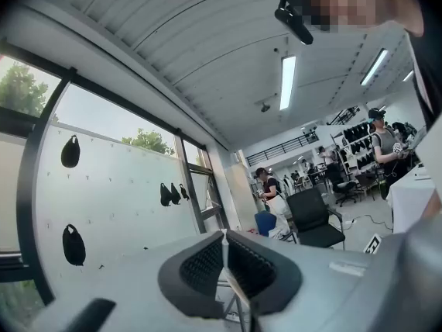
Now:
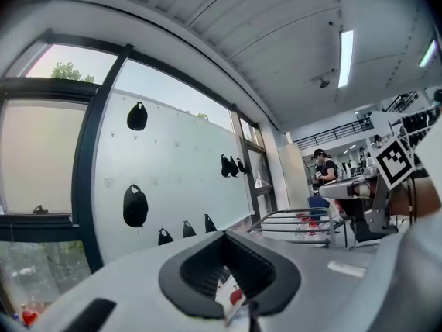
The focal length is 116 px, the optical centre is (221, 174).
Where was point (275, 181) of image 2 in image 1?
[224, 200]
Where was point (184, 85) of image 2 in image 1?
[125, 112]
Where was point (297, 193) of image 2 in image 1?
[245, 211]
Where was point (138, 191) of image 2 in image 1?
[74, 230]
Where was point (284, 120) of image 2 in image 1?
[232, 140]
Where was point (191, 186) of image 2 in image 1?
[127, 221]
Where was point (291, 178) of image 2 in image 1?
[238, 197]
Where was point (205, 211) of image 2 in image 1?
[144, 244]
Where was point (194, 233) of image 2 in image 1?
hidden
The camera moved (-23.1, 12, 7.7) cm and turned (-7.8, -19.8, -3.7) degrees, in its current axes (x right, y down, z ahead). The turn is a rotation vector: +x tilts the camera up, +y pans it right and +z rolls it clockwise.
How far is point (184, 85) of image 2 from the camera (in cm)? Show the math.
Same point in image 1: (125, 112)
Lens distortion: too large to triangulate
Depth by eye ≈ 117.5 cm
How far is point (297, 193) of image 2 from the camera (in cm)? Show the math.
Same point in image 1: (245, 211)
Lens distortion: too large to triangulate
Depth by eye ≈ 197.1 cm
